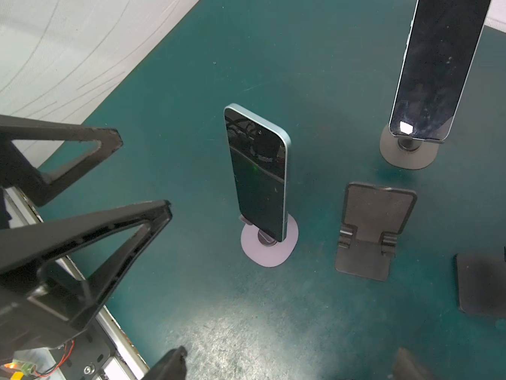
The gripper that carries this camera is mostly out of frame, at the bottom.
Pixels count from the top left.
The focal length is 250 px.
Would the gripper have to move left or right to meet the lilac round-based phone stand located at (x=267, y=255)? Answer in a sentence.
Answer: For alignment with the lilac round-based phone stand located at (x=267, y=255), the direction of travel is left.
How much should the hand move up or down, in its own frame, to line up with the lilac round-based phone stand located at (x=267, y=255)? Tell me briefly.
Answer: You'd move 12.4 cm down.
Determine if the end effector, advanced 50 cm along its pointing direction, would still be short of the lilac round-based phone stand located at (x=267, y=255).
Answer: no
